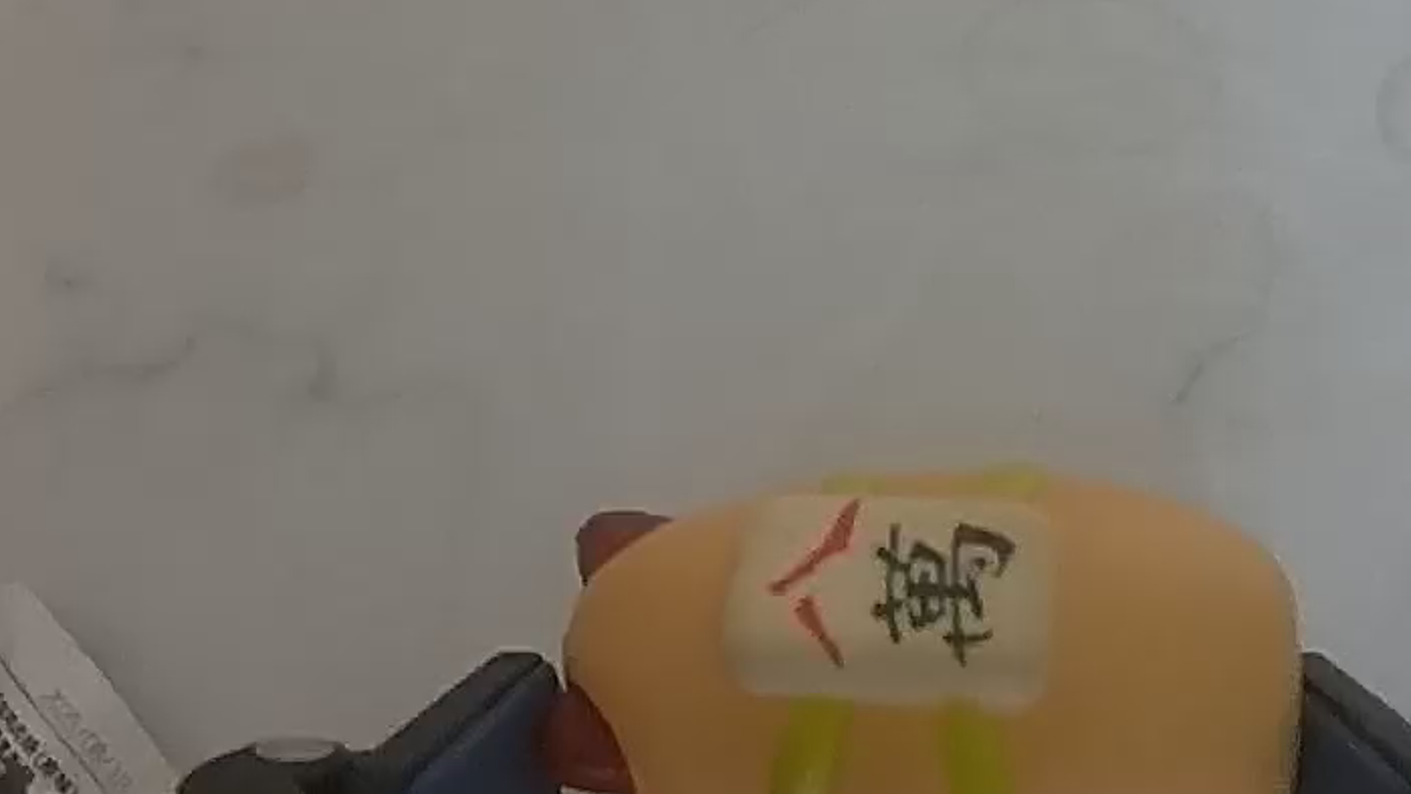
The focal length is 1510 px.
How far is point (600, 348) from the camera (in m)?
0.211
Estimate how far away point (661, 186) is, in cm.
23.2
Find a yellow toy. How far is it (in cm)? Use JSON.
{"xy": [978, 702], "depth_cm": 11.7}
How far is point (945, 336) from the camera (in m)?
0.212
